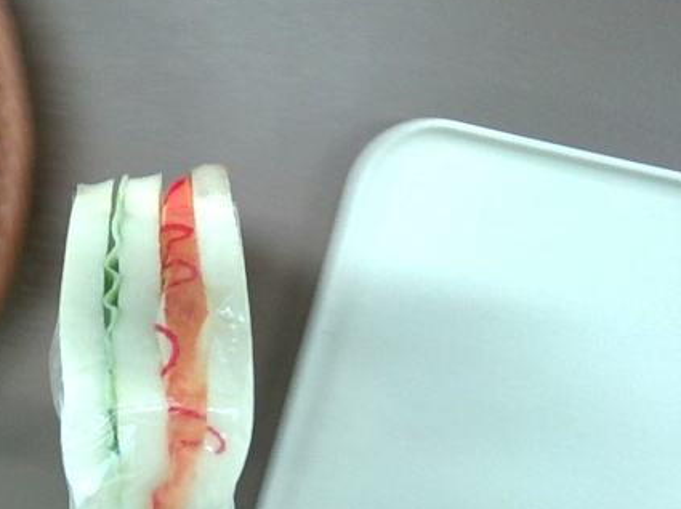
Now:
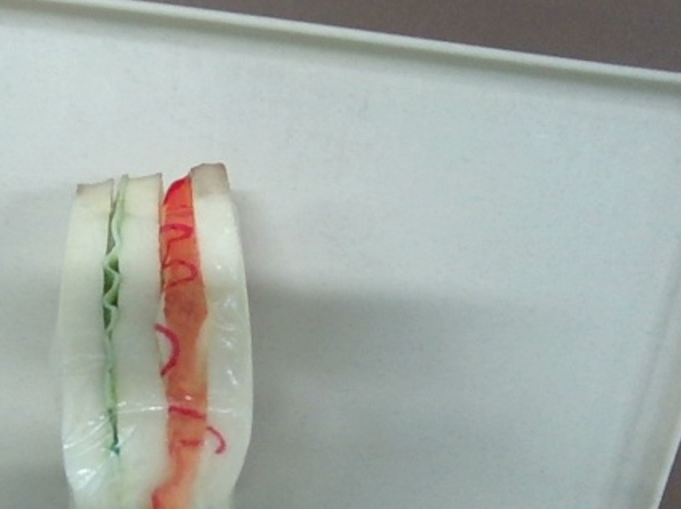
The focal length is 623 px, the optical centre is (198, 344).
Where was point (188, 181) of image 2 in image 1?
moved
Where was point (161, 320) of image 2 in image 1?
moved
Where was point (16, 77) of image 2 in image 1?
[604, 217]
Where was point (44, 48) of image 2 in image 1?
[634, 199]
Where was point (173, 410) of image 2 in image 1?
moved
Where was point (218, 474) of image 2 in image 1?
moved
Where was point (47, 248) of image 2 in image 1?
[581, 342]
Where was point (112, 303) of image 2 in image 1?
moved
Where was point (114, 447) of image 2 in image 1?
moved
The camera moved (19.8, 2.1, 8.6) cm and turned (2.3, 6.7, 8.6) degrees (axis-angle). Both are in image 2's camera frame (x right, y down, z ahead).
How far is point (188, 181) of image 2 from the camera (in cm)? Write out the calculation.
Same point in image 1: it moved, so can't triangulate
Depth ≈ 16.5 cm
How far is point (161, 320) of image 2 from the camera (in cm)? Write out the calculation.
Same point in image 1: it moved, so can't triangulate
Depth ≈ 14.0 cm
